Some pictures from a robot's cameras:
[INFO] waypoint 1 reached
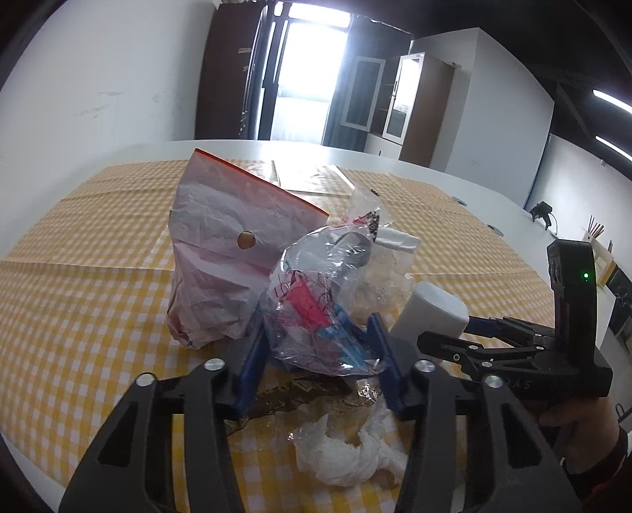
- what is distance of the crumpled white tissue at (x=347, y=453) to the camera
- 11.2 centimetres
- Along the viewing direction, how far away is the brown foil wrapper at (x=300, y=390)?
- 16.1 centimetres
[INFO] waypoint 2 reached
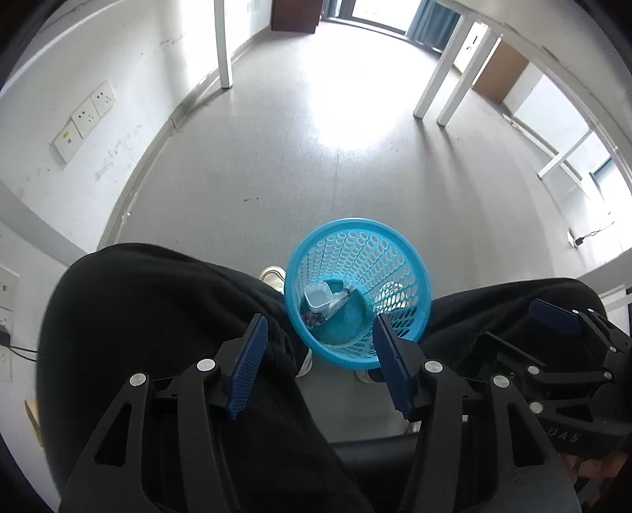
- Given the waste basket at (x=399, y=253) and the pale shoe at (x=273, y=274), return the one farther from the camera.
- the pale shoe
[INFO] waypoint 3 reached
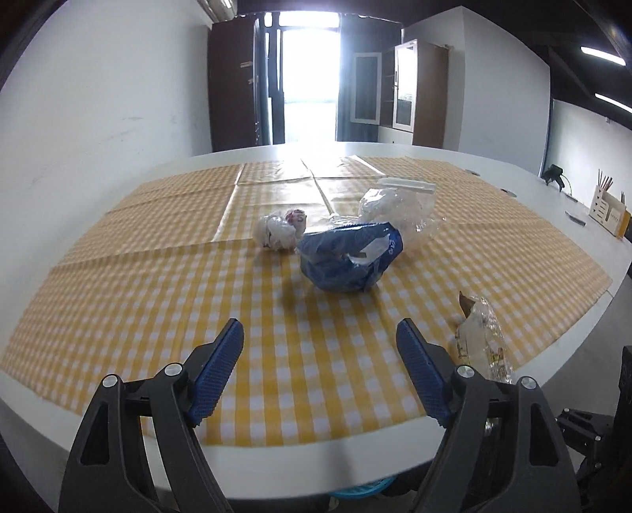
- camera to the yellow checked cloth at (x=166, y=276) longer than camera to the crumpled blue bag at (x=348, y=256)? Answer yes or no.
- yes
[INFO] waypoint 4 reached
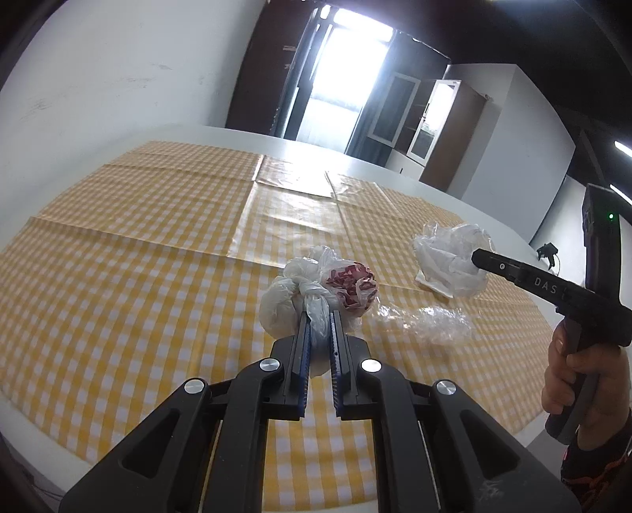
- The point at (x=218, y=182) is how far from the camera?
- 44.8 centimetres
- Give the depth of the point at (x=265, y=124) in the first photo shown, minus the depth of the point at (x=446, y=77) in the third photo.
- 118.4 centimetres
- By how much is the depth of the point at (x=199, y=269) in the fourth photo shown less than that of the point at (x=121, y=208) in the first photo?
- 8.1 centimetres
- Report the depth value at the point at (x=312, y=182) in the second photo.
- 77.4 centimetres
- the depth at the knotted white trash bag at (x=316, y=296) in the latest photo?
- 12.7 centimetres
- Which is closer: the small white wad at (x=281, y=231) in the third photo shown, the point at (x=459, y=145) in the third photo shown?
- the small white wad at (x=281, y=231) in the third photo shown
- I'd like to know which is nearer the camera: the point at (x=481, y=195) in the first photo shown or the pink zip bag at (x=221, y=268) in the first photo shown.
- the pink zip bag at (x=221, y=268) in the first photo shown
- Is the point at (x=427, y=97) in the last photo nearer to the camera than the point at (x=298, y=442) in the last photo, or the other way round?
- the point at (x=298, y=442) in the last photo
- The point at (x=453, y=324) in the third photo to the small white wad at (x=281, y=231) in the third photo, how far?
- 21.2 centimetres
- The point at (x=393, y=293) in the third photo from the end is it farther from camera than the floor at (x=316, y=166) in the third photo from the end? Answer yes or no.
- no
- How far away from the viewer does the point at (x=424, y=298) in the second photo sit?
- 41.2 centimetres
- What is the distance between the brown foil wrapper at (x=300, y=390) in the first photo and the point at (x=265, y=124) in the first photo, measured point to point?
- 350.2 centimetres
